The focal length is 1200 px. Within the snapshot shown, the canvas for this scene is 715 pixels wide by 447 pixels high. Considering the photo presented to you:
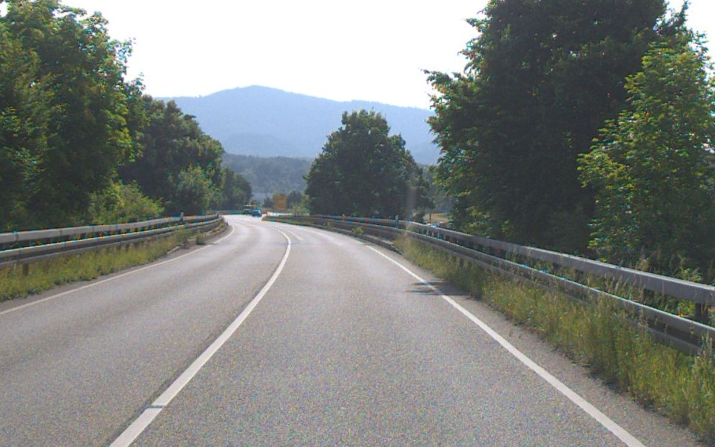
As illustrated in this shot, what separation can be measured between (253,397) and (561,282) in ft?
23.3

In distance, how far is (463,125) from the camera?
94.8 ft

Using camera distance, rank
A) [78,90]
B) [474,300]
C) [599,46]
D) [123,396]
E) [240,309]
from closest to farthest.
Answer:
[123,396] < [240,309] < [474,300] < [599,46] < [78,90]

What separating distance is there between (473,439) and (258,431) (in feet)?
4.96

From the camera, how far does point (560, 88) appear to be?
2677cm

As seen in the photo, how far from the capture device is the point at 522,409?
31.5 ft

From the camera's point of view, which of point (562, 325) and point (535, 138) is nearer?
point (562, 325)

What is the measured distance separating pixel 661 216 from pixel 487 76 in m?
11.3

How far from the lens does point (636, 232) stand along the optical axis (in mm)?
18168

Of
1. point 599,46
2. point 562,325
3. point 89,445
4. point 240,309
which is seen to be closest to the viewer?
point 89,445

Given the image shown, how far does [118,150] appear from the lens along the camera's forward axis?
117ft

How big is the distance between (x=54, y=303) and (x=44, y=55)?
613 inches

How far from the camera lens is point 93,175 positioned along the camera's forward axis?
3532 centimetres

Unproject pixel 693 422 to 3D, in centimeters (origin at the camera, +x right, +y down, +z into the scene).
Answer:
(247, 140, 874)

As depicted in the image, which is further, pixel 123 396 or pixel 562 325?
pixel 562 325

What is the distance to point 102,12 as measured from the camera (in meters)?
34.7

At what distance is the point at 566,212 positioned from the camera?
27028 mm

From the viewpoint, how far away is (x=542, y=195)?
27.9 metres

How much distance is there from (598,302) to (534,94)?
18.6 metres

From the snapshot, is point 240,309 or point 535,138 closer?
point 240,309

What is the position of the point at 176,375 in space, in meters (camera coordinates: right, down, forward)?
(-1.68, 1.35, 11.17)

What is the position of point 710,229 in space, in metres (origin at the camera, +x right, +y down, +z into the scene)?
(5.24, 0.08, 17.56)

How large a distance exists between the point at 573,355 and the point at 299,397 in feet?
14.4
